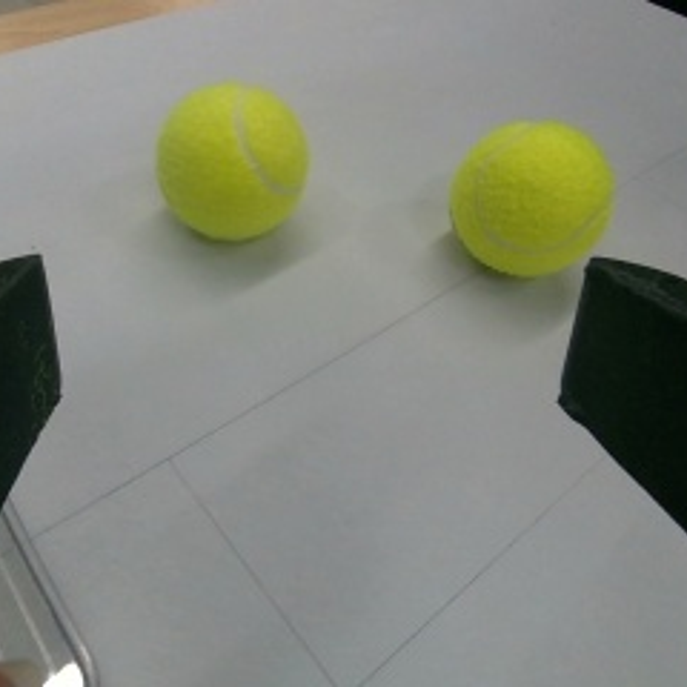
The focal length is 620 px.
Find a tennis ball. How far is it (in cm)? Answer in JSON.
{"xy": [530, 193], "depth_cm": 24.3}
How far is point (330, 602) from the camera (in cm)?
18.8
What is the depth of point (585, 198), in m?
0.243
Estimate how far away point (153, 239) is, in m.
0.285
